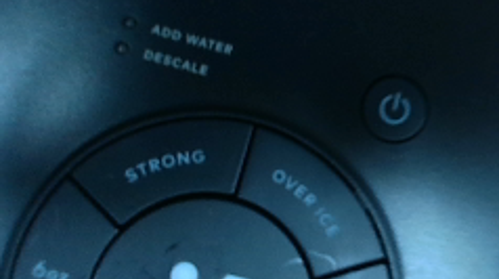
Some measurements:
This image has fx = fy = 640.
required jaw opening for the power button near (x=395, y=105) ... 1.1 cm
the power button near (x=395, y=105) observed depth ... 11.7 cm
